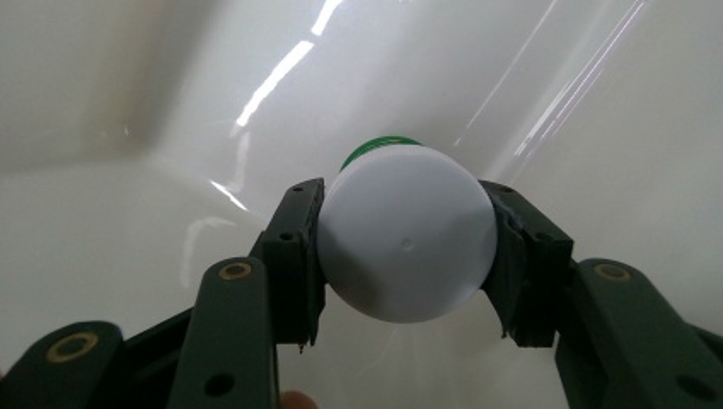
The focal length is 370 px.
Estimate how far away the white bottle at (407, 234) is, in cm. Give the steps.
True size ≈ 4.3 cm
Edges: (318, 234), (495, 234)
Size in the image = 495 - 318 = 177 px
Distance = focal length × true size / size in the image = 370 × 4.3 / 177 = 9.0 cm
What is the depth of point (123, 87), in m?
0.14
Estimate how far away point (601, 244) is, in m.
0.16
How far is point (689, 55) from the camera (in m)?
0.14
